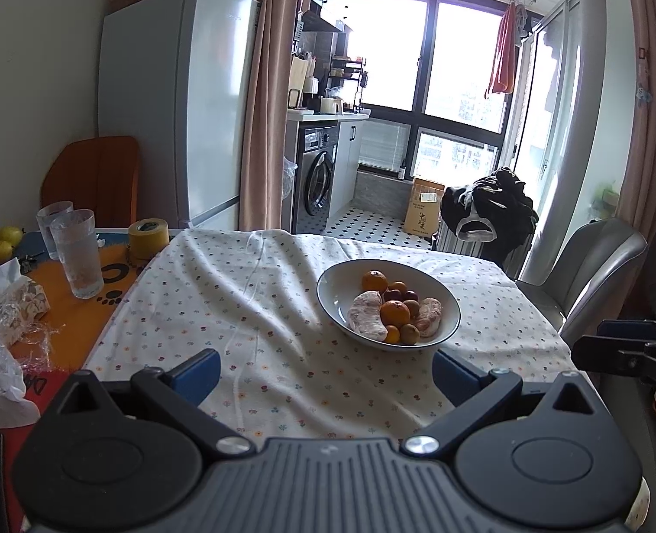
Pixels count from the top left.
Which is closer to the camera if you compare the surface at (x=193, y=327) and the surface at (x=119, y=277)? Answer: Looks like the surface at (x=193, y=327).
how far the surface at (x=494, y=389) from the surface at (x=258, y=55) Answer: My estimate is 134.9 cm.
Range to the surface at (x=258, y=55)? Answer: Around 105.6 cm.
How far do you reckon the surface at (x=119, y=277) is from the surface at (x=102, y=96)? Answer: 100.0 cm or so.
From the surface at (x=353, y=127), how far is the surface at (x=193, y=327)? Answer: The distance is about 243.7 cm.
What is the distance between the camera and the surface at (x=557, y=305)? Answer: Depth: 112.4 cm.
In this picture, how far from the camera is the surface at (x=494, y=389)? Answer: Roughly 7.9 cm from the viewpoint.
